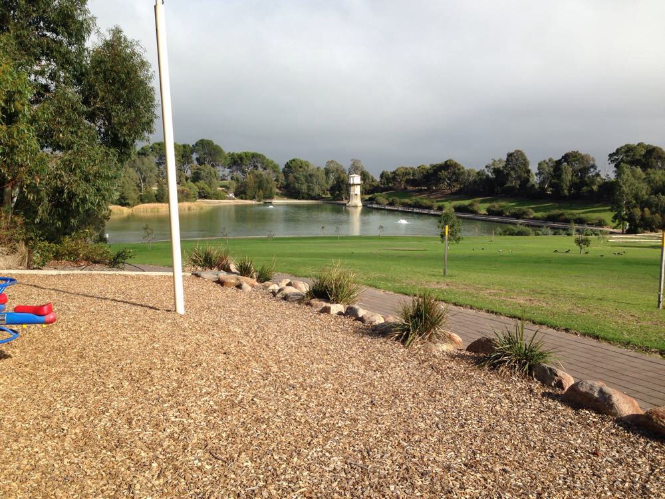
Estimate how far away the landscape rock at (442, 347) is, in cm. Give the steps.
Edge pixels: (422, 347), (456, 348)
Physical span ≈ 38.5 cm
Span in the image = sqrt((456 - 422)^2 + (348 - 347)^2) = 34 px
Focal length ≈ 490 px
Distance from the camera = focal length * physical span / span in the image = 490 * 38.5 / 34 = 554.9 cm
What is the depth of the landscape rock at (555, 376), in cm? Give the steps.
Edge pixels: (532, 367), (572, 384)
Physical span ≈ 39.7 cm
Span in the image = sqrt((572 - 532)^2 + (384 - 367)^2) = 43 px
Distance from the camera = focal length * physical span / span in the image = 490 * 39.7 / 43 = 452.4 cm
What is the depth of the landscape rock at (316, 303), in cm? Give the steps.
Edge pixels: (307, 301), (325, 305)
Physical span ≈ 28.8 cm
Span in the image = sqrt((325 - 307)^2 + (305 - 301)^2) = 18 px
Distance from the camera = focal length * physical span / span in the image = 490 * 28.8 / 18 = 784.0 cm
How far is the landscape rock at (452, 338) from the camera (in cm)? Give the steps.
Edge pixels: (442, 332), (463, 345)
Physical span ≈ 30.1 cm
Span in the image = sqrt((463 - 442)^2 + (345 - 332)^2) = 25 px
Distance from the camera = focal length * physical span / span in the image = 490 * 30.1 / 25 = 590.0 cm
